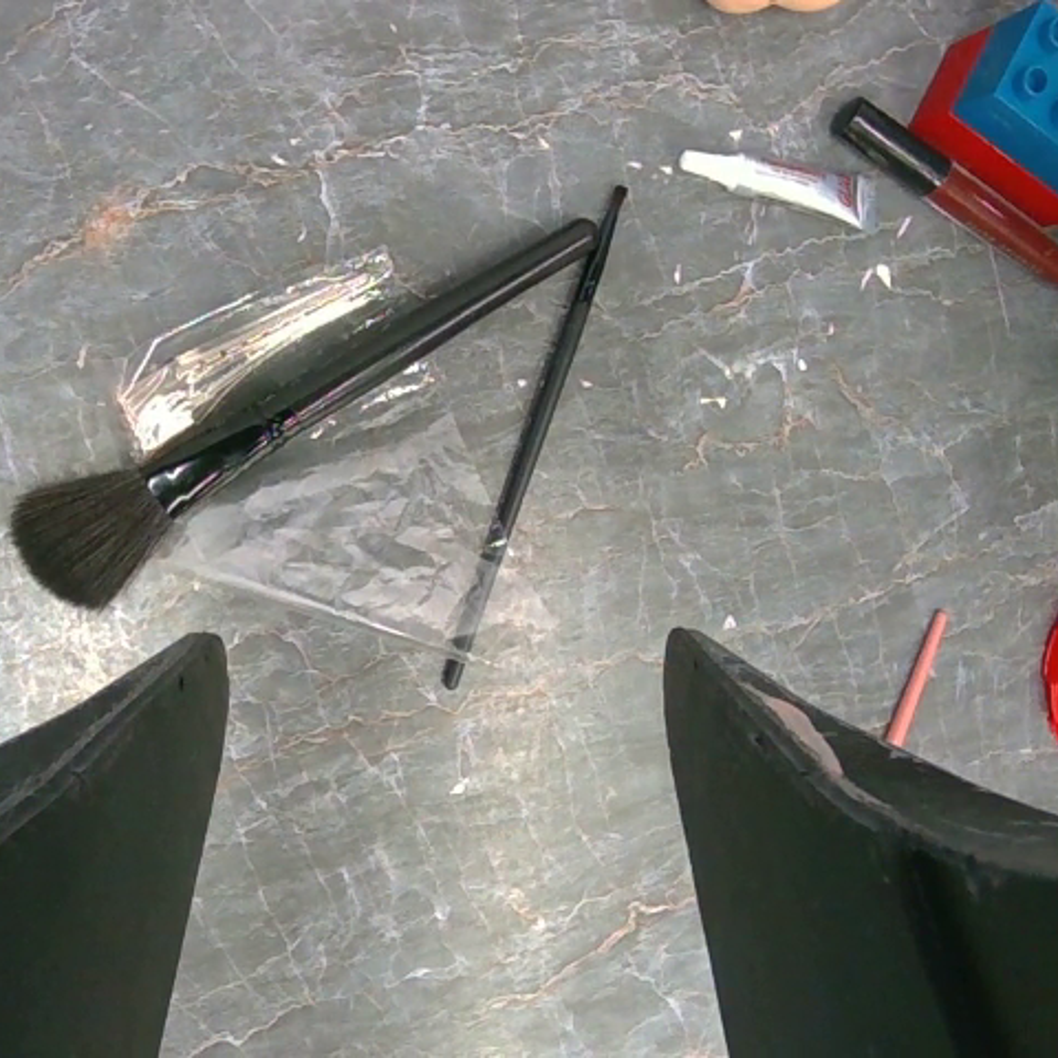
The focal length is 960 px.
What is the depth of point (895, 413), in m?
0.327
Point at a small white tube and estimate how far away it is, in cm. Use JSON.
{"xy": [825, 192], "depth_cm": 30.5}
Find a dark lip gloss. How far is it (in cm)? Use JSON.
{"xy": [962, 197], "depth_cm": 31.0}
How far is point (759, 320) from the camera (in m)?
0.311
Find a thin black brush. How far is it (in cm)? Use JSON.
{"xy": [558, 362], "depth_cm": 29.6}
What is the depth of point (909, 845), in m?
0.070
